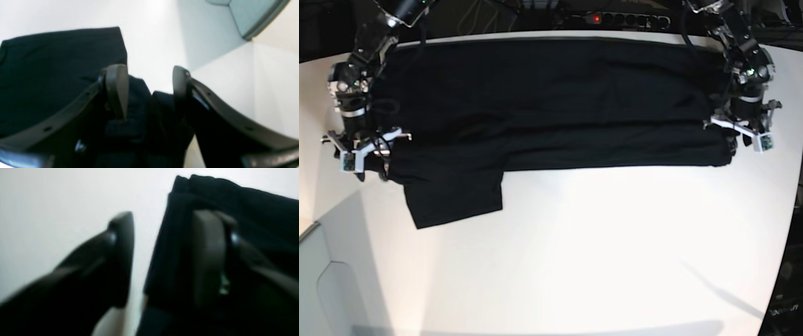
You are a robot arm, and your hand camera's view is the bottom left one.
1. what depth is the spot at 46,173 at
Report lengths in mm. Leave out the unit.
211
2. Can you tell how far the spot at 181,182 is from the camera? Report lengths in mm. Leave out the unit.
185
3. the spot at 4,212 further than 80 mm from cam
yes
4. The spot at 148,214 is how far from the camera? Report lengths in mm. Leave out the unit.
185
